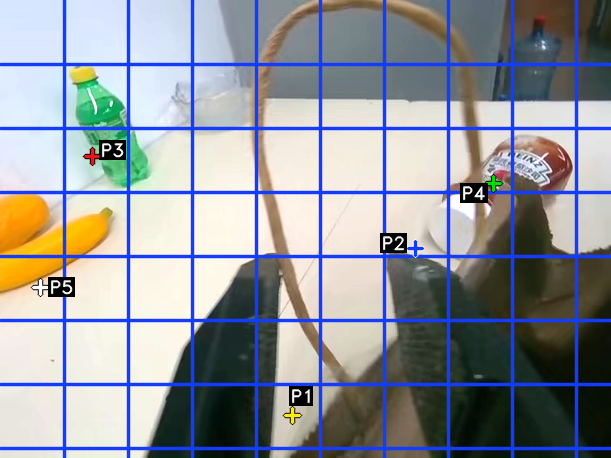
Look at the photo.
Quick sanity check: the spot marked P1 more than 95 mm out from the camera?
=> yes
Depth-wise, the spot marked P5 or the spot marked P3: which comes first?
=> the spot marked P5
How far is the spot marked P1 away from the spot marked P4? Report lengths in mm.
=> 239 mm
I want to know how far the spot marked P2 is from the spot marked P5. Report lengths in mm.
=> 376 mm
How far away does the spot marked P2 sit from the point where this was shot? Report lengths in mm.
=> 341 mm
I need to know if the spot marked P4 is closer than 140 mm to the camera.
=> no
